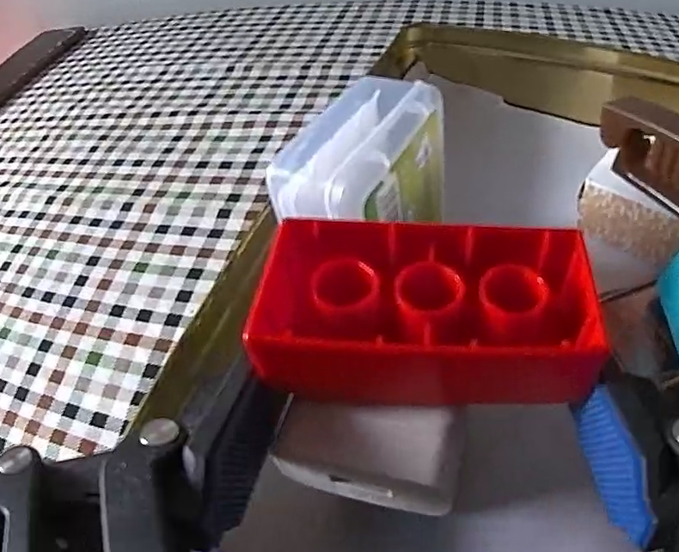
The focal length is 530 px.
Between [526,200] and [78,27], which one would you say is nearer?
[526,200]

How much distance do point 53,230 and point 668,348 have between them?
0.903 ft

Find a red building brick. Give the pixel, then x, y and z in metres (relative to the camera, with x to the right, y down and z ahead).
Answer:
[429, 317], at (0.015, 0.007, 0.090)

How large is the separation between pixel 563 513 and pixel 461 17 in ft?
1.193

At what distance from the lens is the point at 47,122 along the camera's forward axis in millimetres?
325

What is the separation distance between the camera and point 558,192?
0.694ft

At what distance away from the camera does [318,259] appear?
4.20 inches

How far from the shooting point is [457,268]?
101 millimetres

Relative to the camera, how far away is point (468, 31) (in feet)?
0.757

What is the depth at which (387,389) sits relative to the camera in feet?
0.317

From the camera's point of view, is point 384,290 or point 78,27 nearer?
point 384,290

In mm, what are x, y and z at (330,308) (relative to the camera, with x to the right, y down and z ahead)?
(-2, 6, 95)

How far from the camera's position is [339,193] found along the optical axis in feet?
0.370

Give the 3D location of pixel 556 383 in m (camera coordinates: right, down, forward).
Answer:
(0.039, 0.021, 0.089)

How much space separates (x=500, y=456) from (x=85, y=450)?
13.9 cm

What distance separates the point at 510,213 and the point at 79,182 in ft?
0.757

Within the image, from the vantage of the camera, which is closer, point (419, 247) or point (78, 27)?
point (419, 247)

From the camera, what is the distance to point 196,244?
0.227 m
